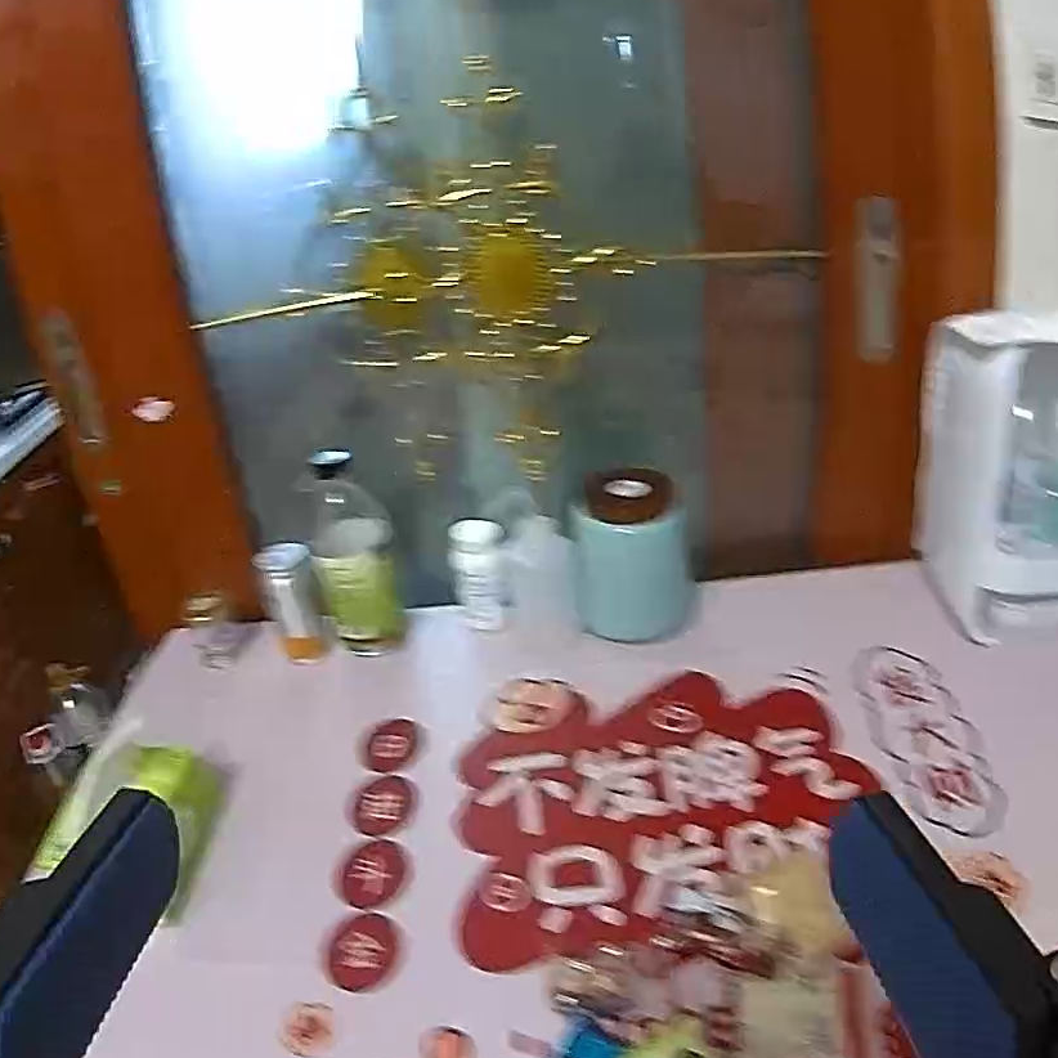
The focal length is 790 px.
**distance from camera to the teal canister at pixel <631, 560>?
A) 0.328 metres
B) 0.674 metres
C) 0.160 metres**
B) 0.674 metres

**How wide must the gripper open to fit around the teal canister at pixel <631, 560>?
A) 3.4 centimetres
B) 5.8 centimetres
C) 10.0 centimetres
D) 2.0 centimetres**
C) 10.0 centimetres

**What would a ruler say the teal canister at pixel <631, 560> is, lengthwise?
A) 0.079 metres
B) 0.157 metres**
B) 0.157 metres

